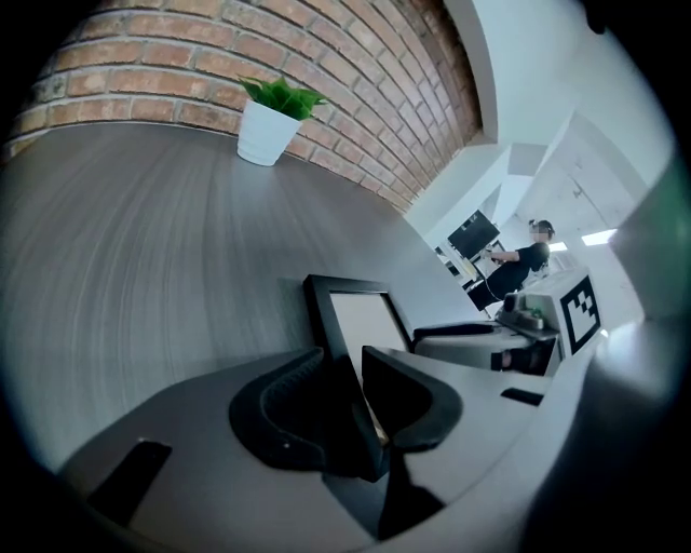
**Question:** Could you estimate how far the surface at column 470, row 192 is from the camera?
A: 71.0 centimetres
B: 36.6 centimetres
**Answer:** A

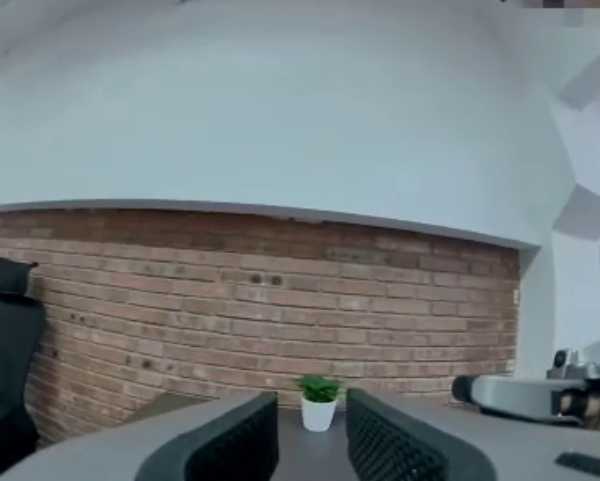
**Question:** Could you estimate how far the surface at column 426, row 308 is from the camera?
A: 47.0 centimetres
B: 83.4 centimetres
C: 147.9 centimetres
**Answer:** B

